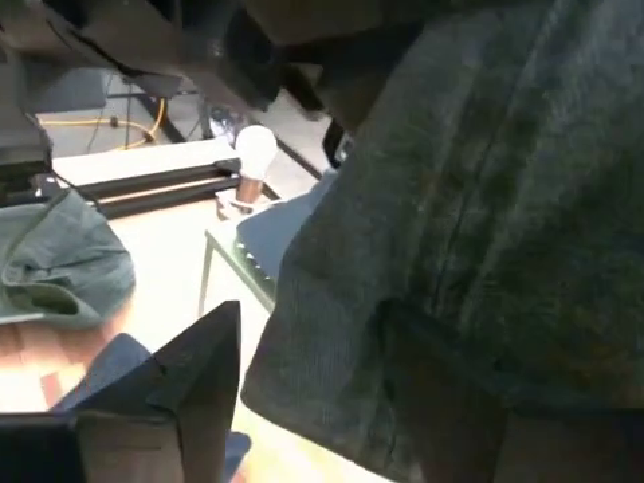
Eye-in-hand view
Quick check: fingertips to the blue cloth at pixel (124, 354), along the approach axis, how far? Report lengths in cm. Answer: Approximately 26.8 centimetres.
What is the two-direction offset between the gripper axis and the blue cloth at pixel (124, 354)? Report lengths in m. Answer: The gripper should go 0.163 metres to the left and 0.200 metres down.
